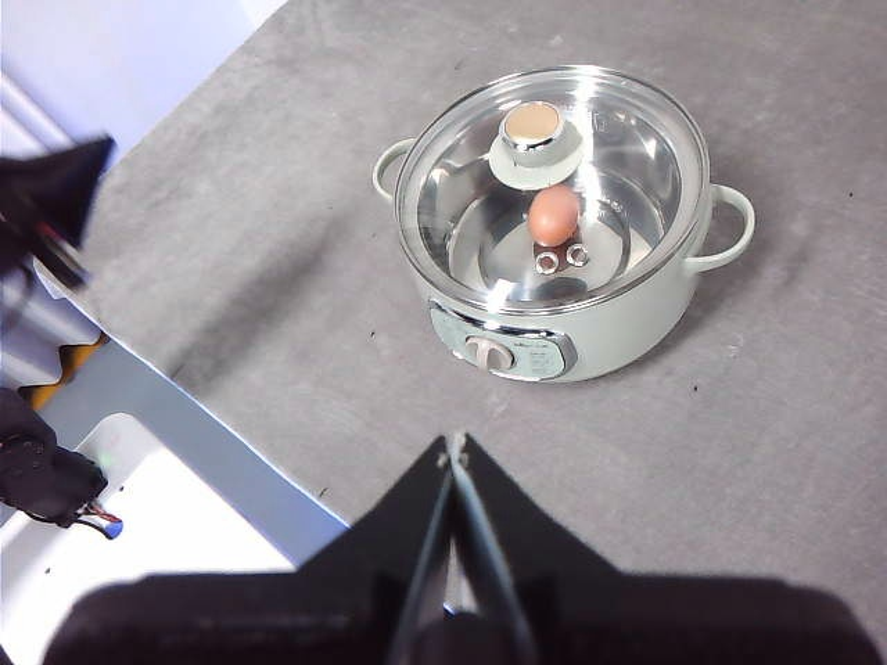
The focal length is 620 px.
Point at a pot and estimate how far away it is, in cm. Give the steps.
Location: (596, 326)
Opposite edges: (429, 310), (698, 127)
Size in pixels = √((698 − 429)² + (310 − 127)²) = 325 px
Actual size ≈ 24.5 cm
Distance from the camera = focal length × actual size / size in pixels = 620 × 24.5 / 325 = 46.7 cm
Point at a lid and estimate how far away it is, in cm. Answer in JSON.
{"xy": [624, 154], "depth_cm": 52.4}
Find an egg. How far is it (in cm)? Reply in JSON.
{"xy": [553, 216], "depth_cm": 52.3}
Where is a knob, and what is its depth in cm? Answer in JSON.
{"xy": [534, 135], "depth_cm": 43.1}
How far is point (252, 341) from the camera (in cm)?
64.5
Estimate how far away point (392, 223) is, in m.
0.679
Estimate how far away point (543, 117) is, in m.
0.436
